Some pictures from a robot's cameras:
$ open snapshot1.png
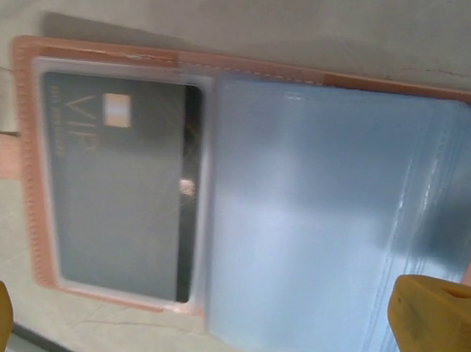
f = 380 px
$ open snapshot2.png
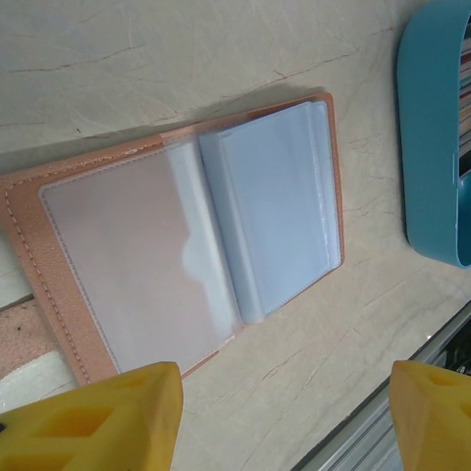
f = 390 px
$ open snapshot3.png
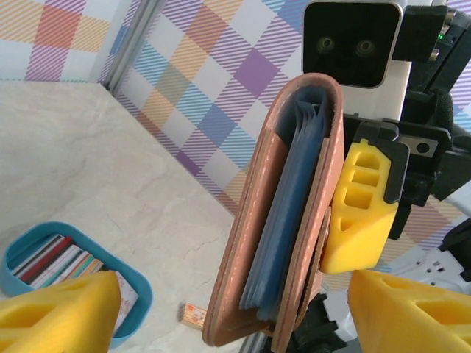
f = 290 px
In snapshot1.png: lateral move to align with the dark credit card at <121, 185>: 2.8 cm left.
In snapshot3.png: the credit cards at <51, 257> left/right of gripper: Left.
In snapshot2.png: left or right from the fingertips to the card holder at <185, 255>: Left.
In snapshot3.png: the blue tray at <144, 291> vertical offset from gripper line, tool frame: 26.3 cm down.
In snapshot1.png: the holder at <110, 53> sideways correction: 2.9 cm left.
